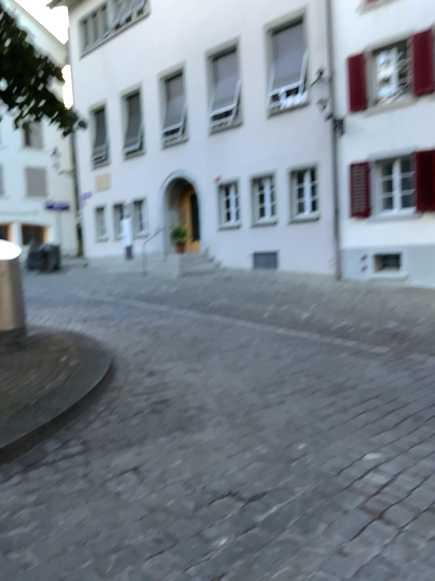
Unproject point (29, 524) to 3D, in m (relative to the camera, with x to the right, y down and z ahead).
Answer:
(-0.82, 1.04, 2.13)

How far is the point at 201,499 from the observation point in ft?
7.72

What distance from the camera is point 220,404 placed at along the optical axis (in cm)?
364

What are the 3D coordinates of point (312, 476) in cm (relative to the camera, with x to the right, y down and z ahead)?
(51, 102, 260)

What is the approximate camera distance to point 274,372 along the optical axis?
14.9 ft

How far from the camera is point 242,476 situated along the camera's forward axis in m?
2.58

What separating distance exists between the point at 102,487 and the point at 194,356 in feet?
8.48

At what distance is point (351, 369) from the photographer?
186 inches

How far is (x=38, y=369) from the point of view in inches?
163

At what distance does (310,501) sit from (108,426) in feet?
4.58

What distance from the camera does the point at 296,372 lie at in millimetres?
4559

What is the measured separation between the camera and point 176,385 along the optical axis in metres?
4.03

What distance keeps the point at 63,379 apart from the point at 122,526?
75.4 inches

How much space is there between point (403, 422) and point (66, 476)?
2.28 m

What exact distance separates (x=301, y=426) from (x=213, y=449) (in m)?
0.70

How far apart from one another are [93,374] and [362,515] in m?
2.47

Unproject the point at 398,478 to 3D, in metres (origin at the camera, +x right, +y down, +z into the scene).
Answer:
(0.98, 1.04, 2.62)

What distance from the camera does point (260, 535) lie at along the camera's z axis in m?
2.10
